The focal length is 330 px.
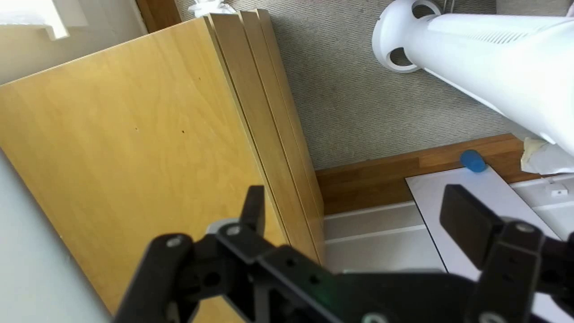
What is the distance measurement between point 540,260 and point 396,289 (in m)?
0.041

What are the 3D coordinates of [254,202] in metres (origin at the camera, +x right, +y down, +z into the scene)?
(-0.015, 0.017, 0.138)

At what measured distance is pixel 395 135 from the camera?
4.519 ft

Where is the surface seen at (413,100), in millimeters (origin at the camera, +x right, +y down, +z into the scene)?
(498, -247, 1312)

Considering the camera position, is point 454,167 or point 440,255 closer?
point 440,255

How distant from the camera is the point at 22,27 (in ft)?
2.342

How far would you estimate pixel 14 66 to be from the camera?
67.9cm

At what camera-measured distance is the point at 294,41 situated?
4.079 feet

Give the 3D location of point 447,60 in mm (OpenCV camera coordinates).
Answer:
(301, -193, 624)

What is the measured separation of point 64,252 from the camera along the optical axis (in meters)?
0.742

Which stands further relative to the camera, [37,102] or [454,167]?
[454,167]

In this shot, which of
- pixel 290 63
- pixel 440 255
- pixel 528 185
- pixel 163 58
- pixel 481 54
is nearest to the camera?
pixel 481 54

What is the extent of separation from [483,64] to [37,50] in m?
0.897

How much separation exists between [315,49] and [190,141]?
2.629ft

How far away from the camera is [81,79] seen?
1.915ft

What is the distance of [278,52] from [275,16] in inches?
5.31

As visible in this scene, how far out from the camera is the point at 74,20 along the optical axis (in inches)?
34.29

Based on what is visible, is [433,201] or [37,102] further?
[433,201]

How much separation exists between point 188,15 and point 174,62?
2.740ft

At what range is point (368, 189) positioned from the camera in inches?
58.06

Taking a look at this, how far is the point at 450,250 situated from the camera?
41.52 inches

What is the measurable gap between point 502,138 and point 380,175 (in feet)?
1.657

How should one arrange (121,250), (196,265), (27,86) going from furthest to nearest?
(121,250) → (27,86) → (196,265)
